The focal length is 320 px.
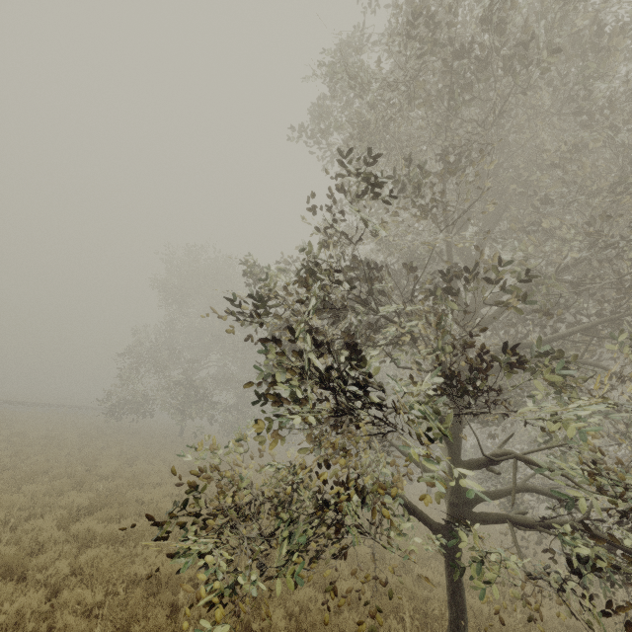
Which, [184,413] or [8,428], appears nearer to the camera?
[8,428]

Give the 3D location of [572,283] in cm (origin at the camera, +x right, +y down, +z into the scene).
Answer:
(537, -67, 662)

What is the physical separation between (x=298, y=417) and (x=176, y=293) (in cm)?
2580

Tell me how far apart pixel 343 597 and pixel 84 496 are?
916 centimetres

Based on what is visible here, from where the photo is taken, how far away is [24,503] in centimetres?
827

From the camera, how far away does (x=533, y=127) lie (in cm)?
685

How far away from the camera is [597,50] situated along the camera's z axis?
552 centimetres

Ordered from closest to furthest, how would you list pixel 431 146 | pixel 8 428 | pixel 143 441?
pixel 431 146
pixel 8 428
pixel 143 441

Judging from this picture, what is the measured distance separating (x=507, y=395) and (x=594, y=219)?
4.81 m

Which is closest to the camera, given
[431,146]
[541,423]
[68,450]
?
[431,146]

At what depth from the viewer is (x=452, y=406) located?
4.31 metres

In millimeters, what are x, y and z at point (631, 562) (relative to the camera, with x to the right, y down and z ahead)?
(3444, 2689, 3449)

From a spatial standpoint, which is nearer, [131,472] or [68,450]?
[131,472]

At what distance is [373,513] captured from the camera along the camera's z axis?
341 centimetres

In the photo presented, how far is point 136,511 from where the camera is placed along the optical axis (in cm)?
953

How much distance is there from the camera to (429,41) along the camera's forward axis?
510cm

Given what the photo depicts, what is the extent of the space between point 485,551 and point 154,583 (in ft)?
20.3

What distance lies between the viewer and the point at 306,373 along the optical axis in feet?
12.7

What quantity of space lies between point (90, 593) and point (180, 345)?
28.5 m

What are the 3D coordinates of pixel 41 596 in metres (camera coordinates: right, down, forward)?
(-4.46, 4.57, 5.14)

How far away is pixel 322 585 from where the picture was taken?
7234mm

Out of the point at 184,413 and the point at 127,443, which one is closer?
the point at 127,443
